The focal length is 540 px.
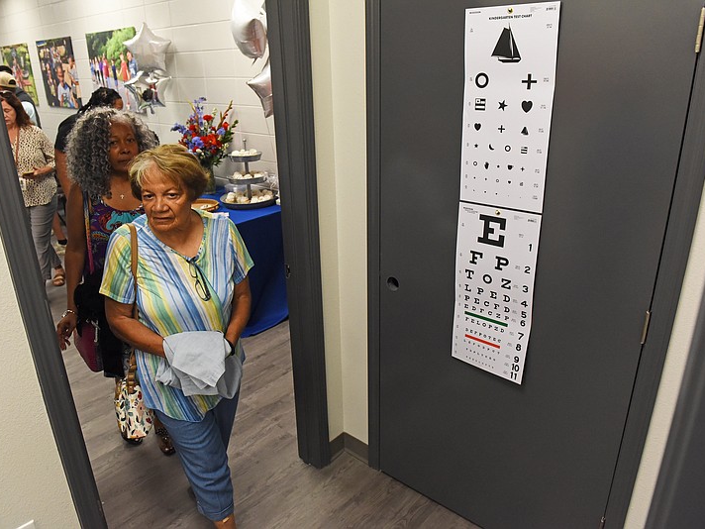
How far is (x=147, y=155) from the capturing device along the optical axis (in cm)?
172

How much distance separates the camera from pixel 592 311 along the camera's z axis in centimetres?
155

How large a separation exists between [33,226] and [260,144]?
1.77 meters

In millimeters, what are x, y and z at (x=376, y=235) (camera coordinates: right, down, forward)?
(88, -107, 1989)

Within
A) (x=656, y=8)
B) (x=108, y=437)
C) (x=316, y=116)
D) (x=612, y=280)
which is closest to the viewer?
(x=656, y=8)

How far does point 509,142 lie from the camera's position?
1.55 meters

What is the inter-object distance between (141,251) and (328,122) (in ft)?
2.61

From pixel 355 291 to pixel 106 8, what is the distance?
13.6ft

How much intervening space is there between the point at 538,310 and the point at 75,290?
1677 mm

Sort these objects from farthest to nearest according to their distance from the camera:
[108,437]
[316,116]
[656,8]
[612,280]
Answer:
[108,437] > [316,116] > [612,280] > [656,8]

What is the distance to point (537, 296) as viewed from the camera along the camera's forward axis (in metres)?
1.64

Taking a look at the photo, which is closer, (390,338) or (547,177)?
(547,177)

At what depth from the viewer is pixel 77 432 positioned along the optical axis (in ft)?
4.86

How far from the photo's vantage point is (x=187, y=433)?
1.84 m

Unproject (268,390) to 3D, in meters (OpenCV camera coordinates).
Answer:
(-0.46, 0.69, 2.99)

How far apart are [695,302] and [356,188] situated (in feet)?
3.65

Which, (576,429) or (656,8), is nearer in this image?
(656,8)

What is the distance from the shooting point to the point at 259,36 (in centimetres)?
322

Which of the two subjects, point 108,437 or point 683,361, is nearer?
point 683,361

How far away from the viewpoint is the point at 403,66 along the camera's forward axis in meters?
1.71

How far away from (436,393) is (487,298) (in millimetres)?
478

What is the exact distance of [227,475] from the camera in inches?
76.7

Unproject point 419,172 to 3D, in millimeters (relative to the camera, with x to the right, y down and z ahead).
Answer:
(218, -299, 1787)
